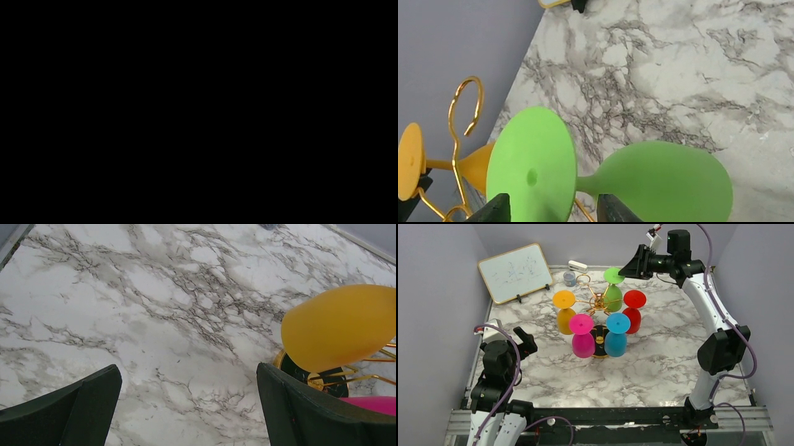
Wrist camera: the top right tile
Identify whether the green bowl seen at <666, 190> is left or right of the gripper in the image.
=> right
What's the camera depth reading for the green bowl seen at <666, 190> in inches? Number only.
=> 8.4
